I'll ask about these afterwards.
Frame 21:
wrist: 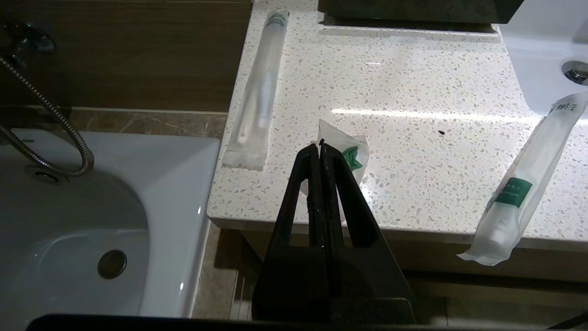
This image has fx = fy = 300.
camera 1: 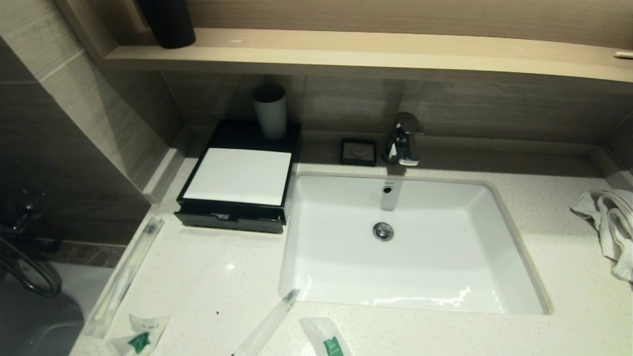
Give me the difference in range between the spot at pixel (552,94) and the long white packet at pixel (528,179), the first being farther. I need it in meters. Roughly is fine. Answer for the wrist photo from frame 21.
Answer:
0.07 meters
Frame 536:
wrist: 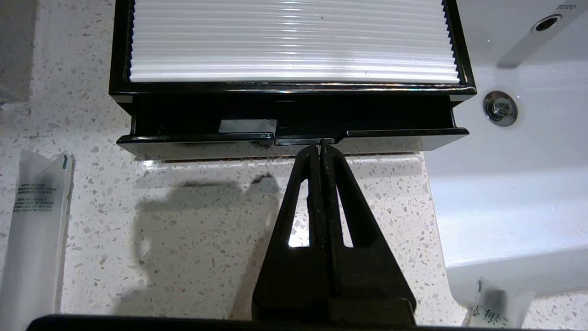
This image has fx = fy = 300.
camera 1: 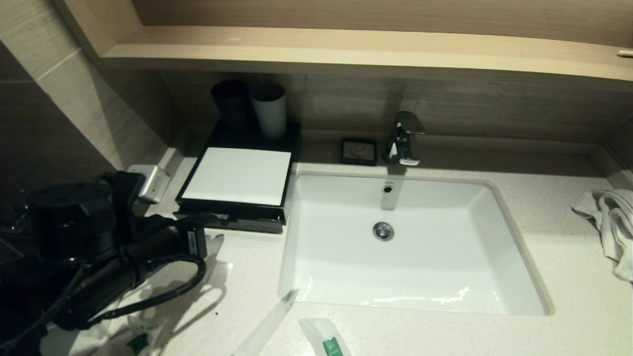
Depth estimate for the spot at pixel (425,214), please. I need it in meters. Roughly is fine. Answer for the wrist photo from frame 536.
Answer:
0.25 meters
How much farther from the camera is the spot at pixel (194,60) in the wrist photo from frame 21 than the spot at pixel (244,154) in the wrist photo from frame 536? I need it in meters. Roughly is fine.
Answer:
0.30 meters
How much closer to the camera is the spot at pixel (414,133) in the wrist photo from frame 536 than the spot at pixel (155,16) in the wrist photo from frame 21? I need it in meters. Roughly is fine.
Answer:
0.24 meters
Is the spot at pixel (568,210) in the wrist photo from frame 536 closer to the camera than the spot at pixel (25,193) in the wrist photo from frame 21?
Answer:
yes
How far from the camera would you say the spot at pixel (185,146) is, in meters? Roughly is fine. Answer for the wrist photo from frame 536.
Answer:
0.19 meters
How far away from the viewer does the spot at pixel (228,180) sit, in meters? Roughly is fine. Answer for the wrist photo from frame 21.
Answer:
0.29 meters
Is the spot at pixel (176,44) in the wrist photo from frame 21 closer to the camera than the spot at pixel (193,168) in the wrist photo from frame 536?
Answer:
no
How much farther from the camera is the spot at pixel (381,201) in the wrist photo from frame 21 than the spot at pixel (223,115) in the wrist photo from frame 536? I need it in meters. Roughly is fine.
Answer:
0.07 meters
